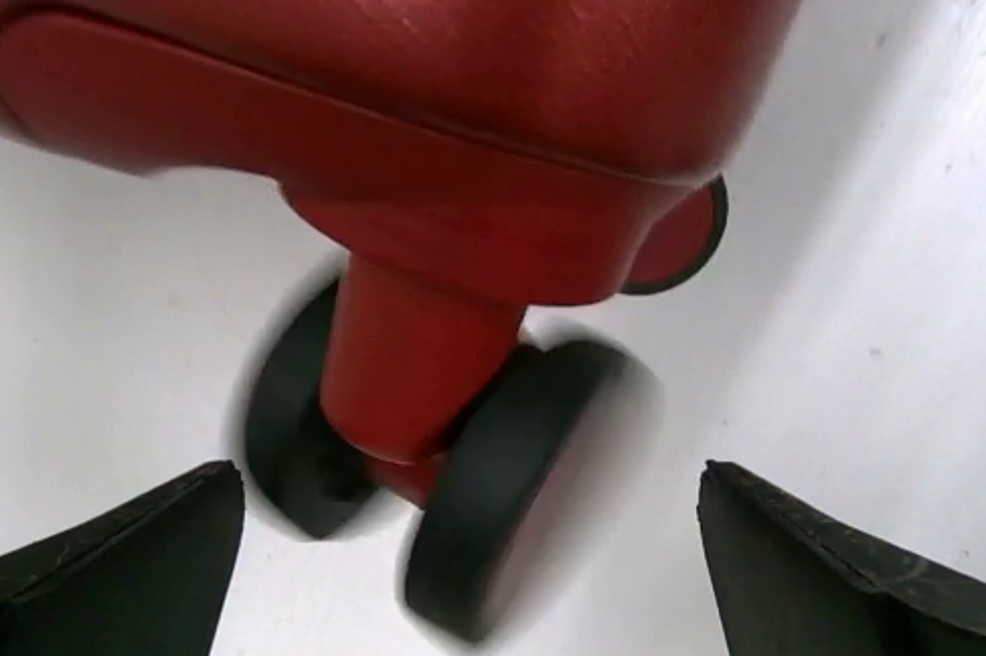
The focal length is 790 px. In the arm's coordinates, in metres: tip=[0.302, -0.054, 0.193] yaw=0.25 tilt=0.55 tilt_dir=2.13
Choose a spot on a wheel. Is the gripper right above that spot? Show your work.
Wheel: at (507, 486)
Going straight down, the gripper lands at: (567, 273)
Error right in the image ≈ 0.012 m (measured in the arm's xy plane; from this camera angle, the point appears left of the landing spot)
Error up in the image ≈ 0.010 m (measured in the arm's xy plane; from this camera angle, the point appears below the landing spot)
Image right, in the arm's axes = (cos(yaw), sin(yaw)) = (cos(0.25), sin(0.25)) = (0.969, 0.247)
Image up, in the arm's axes = (-sin(yaw), cos(yaw)) = (-0.247, 0.969)
Move = error right × image right + error up × image up = 0.012 × (0.969, 0.247) + 0.010 × (-0.247, 0.969) = (0.009, 0.013) m
Target = tip + move = (0.302, -0.054) + (0.009, 0.013) = (0.311, -0.041) m
Distance to move = √(0.009² + 0.013²) = 0.016 m
Lined up (within 0.02 m)? 0.016 < 0.02, so yes
